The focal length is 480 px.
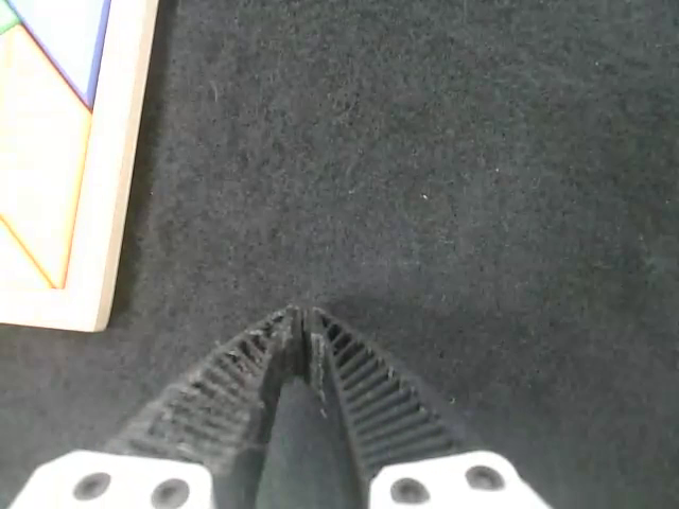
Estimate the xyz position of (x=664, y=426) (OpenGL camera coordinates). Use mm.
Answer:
(95, -52, -138)

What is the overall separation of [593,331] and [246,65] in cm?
12.8

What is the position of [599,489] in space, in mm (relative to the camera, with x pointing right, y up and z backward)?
(75, -68, -136)

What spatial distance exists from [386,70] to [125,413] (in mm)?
124

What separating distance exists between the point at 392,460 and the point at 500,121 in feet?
0.340

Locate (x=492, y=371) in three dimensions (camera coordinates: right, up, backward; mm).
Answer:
(46, -36, -138)

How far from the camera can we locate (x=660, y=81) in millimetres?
145

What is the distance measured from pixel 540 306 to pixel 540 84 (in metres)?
0.066

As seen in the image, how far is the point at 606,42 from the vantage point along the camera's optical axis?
145 millimetres

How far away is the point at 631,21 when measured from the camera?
0.479ft

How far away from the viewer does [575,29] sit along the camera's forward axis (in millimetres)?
145

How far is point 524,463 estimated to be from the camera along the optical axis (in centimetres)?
13.6

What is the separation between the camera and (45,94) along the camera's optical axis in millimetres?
138

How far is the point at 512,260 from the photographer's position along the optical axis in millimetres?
141

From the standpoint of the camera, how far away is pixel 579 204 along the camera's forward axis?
0.142m

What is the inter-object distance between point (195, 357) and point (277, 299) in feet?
0.092

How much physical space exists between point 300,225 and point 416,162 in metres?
0.039

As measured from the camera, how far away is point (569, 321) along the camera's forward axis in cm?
14.0
